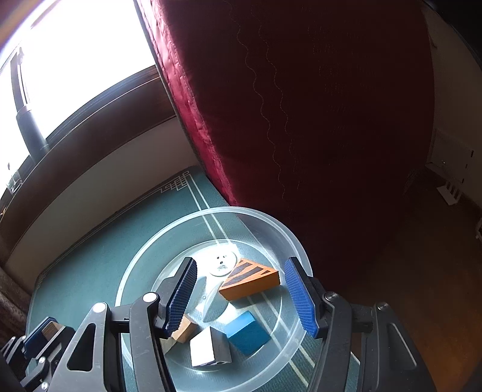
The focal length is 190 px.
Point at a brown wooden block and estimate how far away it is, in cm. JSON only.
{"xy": [250, 278], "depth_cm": 16.3}
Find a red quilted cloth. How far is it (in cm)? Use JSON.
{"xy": [305, 104], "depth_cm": 20.3}
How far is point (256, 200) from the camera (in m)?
0.264
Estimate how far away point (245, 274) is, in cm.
16.7
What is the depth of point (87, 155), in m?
0.322
